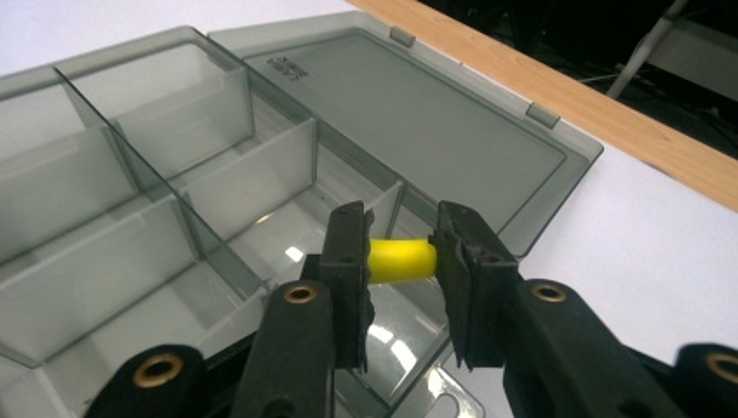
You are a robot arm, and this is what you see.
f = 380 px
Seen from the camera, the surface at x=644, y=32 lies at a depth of 146.9 centimeters.
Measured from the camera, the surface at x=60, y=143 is 13.6 centimeters away.
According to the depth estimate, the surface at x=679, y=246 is 19.7 centimeters from the camera.
